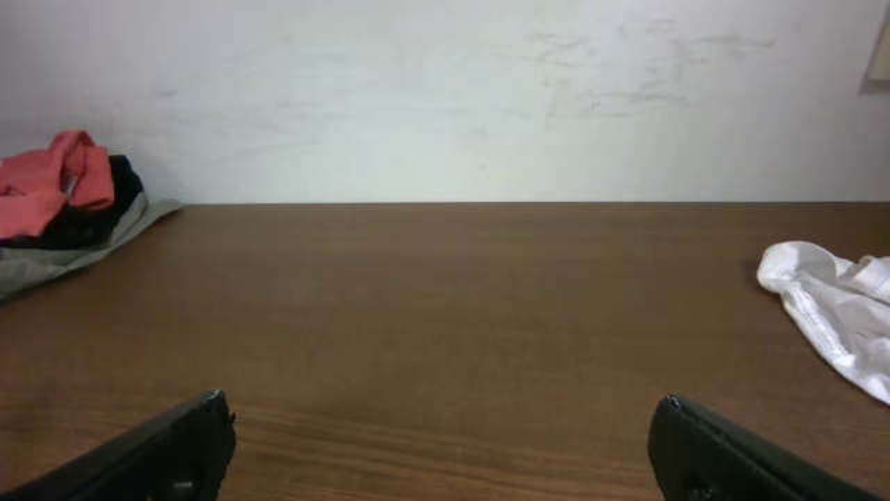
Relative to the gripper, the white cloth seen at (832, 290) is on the right.
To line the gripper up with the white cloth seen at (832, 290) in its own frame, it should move 32 cm right and 11 cm down.
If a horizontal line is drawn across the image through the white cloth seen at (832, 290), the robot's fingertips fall below it.
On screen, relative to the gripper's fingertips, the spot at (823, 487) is lower.
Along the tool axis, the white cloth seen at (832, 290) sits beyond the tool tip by 25 cm.
